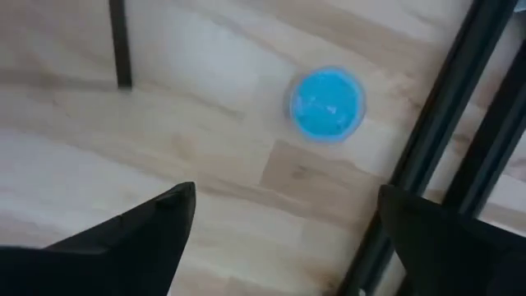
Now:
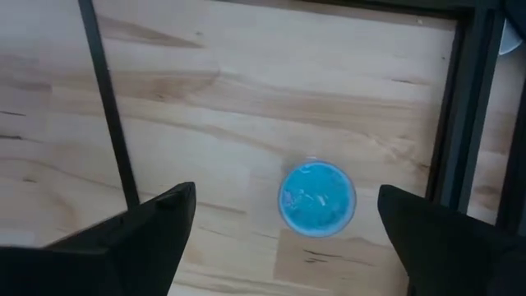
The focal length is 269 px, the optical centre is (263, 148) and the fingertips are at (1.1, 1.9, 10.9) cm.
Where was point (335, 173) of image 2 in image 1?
[349, 86]
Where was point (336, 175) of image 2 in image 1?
[349, 89]
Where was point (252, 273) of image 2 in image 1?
[239, 177]
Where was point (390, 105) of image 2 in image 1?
[405, 41]
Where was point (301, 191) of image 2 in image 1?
[312, 99]
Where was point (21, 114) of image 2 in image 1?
out of view
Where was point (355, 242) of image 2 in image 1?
[342, 164]
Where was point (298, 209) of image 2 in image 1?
[306, 115]
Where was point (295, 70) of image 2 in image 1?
out of view
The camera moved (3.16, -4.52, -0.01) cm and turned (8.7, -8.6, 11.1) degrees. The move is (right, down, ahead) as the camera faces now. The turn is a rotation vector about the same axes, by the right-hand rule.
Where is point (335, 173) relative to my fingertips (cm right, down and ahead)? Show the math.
Same point in image 1: (349, 86)
Lens distortion: small
With the camera's turn undone = (349, 86) rotated by (-8.7, 8.6, -11.1) degrees = (382, 106)
Shift in y = 106 - 173 = -67 px
Pixels from centre = 106 - 148 = -42 px
Depth = (focal length · move down - pixels from centre · move ahead) / shift = (269 · (-4.52) - (-42) · (-0.01)) / (-67) = (-1215.88 - 0.42) / (-67) = -1216.3 / (-67) = 18.2 cm
Right of the camera = (x - centre x) · depth / focal length = (335 - 263) · 18.2 / 269 = 4.9 cm
Down from the camera = (y - centre y) · depth / focal length = (173 - 148) · 18.2 / 269 = 1.7 cm
Offset = (right, down, depth) - fingertips = (4.9, 1.7, 18.2) - (1.1, 1.9, 10.9) = (3.8, -0.2, 7.3) cm
Between the fingers? no
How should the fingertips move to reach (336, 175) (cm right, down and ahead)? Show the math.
Same point in image 1: (349, 89)
Lens distortion: small
With the camera's turn undone = (349, 89) rotated by (-8.7, 8.6, -11.1) degrees = (383, 109)
Shift in y = 109 - 175 = -66 px
Pixels from centre = 109 - 148 = -39 px
Depth = (focal length · move down - pixels from centre · move ahead) / shift = (269 · (-4.52) - (-39) · (-0.01)) / (-66) = (-1215.88 - 0.39) / (-66) = -1216.27 / (-66) = 18.4 cm
Right of the camera = (x - centre x) · depth / focal length = (336 - 263) · 18.4 / 269 = 5.0 cm
Down from the camera = (y - centre y) · depth / focal length = (175 - 148) · 18.4 / 269 = 1.8 cm
Offset = (right, down, depth) - fingertips = (5.0, 1.8, 18.4) - (1.1, 1.9, 10.9) = (3.9, -0.1, 7.5) cm
Between the fingers? no
